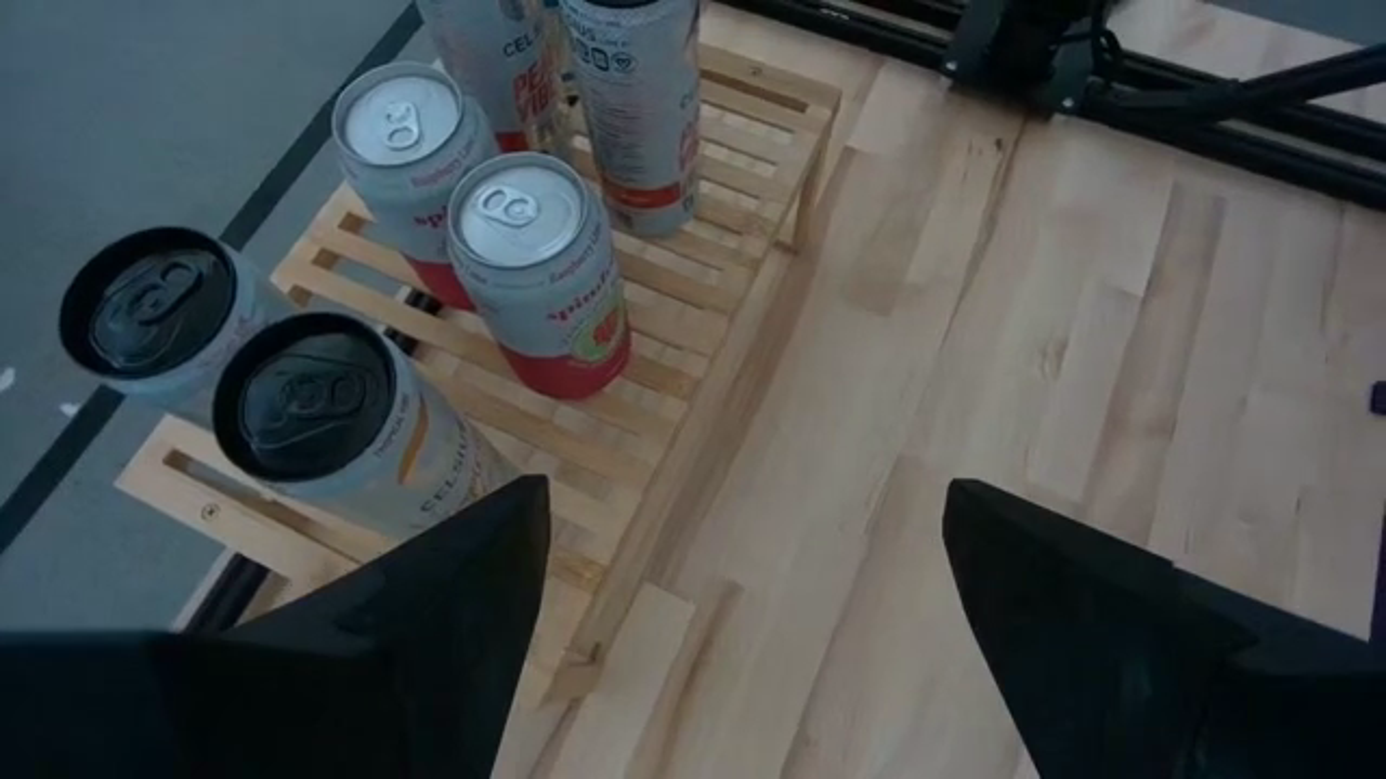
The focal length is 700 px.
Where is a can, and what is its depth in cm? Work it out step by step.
Location: (527, 228)
Opposite edges: (477, 309), (611, 242)
Size in the image = sqrt((611 - 477)**2 + (309 - 242)**2) = 150 px
True size ~ 5.9 cm
Distance from the camera = focal length * true size / size in the image = 700 * 5.9 / 150 = 27.5 cm
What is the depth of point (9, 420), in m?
1.467
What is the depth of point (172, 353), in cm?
21.4
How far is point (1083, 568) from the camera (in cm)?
7.5
